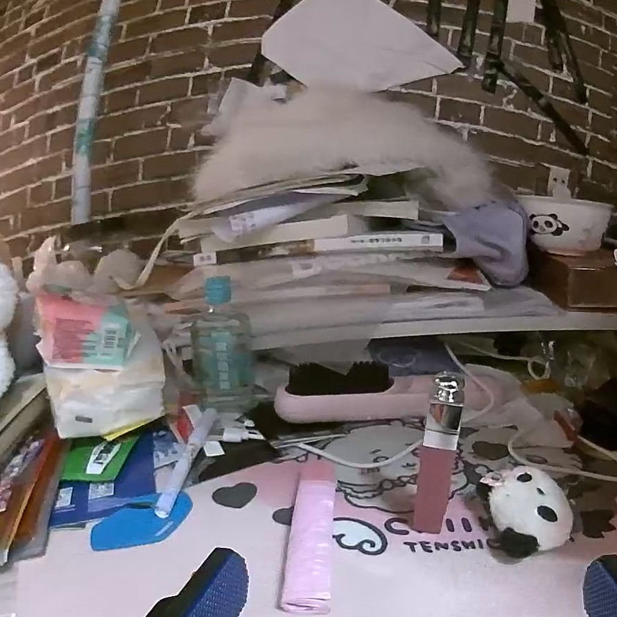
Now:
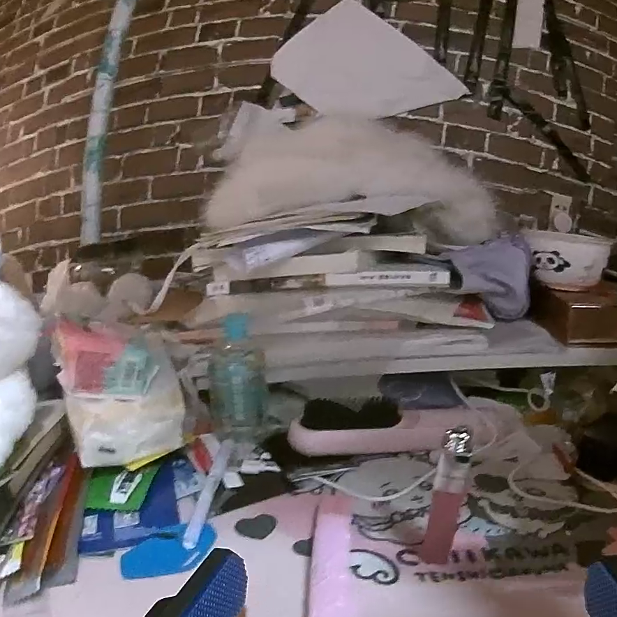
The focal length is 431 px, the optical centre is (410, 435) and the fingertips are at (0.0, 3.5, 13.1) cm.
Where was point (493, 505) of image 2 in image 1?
[491, 472]
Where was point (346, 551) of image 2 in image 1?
[329, 519]
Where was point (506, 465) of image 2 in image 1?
[505, 432]
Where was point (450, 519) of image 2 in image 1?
[442, 485]
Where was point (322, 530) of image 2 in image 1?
[303, 497]
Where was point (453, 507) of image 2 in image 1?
[446, 471]
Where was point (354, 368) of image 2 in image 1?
[343, 333]
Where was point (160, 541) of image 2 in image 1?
[133, 511]
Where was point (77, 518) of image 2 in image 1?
[52, 490]
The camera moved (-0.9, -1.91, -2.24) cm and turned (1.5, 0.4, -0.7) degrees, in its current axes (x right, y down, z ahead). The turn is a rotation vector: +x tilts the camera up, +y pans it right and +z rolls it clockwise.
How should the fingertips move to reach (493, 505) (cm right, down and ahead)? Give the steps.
Match in image 1: (491, 472)
Lens distortion: small
Without the rotation = (491, 472) rotated by (-1.5, -0.4, 0.7) degrees = (488, 484)
Disparity in y = 484 - 505 = -21 px
Pixels from centre = 484 - 435 = 49 px
Depth = (focal length * move down - pixels from centre * move ahead) / disparity = (431 * (-1.91) - 49 * (-2.24)) / (-21) = (-823.21 - (-109.76)) / (-21) = -713.45 / (-21) = 34.0 cm
Right of the camera: about 6.7 cm
Down from the camera: about 5.6 cm
From the fingertips = (right, down, depth) - fingertips = (6.7, 5.6, 34.0) - (0.0, 3.5, 13.1) = (6.7, 2.1, 20.9) cm
Between the fingers? no
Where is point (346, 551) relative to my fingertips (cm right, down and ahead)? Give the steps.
Match in image 1: (329, 519)
Lens distortion: small
Without the rotation = (329, 519) rotated by (-1.5, -0.4, 0.7) degrees = (324, 530)
Disparity in x = 324 - 346 = -22 px
Pixels from centre = 324 - 410 = -86 px
Depth = (focal length * move right - pixels from centre * move ahead) / disparity = (431 * (-0.9) - (-86) * (-2.24)) / (-22) = (-387.9 - 192.64) / (-22) = -580.54 / (-22) = 26.4 cm
Right of the camera: about -4.0 cm
Down from the camera: about 7.4 cm
From the fingertips = (right, down, depth) - fingertips = (-4.0, 7.4, 26.4) - (0.0, 3.5, 13.1) = (-4.0, 3.9, 13.3) cm
Between the fingers? no
